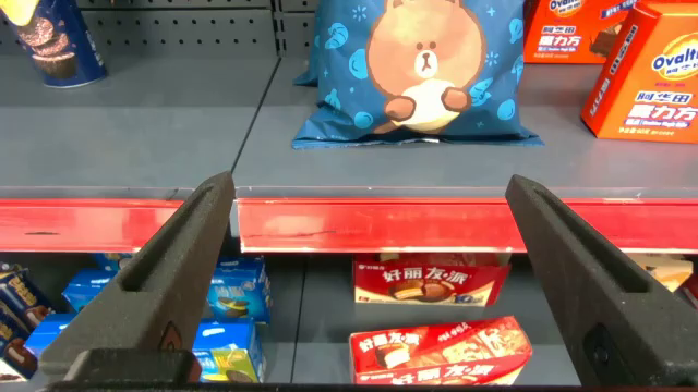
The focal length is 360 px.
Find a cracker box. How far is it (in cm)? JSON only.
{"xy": [469, 353], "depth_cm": 47.1}
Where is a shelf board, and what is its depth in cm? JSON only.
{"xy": [335, 317], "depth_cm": 62.5}
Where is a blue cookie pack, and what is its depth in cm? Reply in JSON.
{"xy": [418, 59], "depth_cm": 26.0}
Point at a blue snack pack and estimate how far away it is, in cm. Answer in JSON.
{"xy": [47, 22], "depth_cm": 36.6}
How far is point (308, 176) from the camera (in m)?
0.275
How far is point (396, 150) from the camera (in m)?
0.303
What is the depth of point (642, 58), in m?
0.271
